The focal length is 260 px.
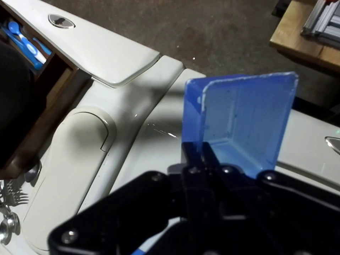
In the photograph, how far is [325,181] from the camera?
42.9cm

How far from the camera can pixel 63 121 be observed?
0.523m

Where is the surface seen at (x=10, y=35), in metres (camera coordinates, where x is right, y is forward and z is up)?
(-0.369, 0.576, 0.212)

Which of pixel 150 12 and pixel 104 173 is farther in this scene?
pixel 150 12

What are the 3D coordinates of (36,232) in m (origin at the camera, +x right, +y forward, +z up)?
(-0.274, 0.512, -0.215)

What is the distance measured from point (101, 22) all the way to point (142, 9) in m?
0.278

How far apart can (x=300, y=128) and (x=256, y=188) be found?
42.1 centimetres

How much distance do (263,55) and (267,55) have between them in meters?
0.021

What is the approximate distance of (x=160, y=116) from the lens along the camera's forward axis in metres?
0.497

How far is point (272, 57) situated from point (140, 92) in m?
1.022

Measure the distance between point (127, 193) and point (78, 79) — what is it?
0.453 m

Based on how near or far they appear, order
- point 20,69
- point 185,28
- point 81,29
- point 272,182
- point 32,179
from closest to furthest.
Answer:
point 272,182 < point 20,69 < point 32,179 < point 81,29 < point 185,28

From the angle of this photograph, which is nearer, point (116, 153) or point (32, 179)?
point (116, 153)

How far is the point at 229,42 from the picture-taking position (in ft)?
4.565

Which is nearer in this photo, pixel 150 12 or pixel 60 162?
pixel 60 162

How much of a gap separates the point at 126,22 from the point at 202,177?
5.302 ft

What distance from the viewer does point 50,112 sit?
1.662 ft

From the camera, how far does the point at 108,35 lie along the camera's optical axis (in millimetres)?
631

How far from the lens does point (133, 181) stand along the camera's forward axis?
0.388 feet

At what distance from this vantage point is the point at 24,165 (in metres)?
0.539

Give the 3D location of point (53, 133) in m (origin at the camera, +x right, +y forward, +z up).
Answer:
(-0.253, 0.545, -0.014)

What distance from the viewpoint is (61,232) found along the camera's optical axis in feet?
0.279

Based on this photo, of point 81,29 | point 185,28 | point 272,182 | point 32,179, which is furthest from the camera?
point 185,28
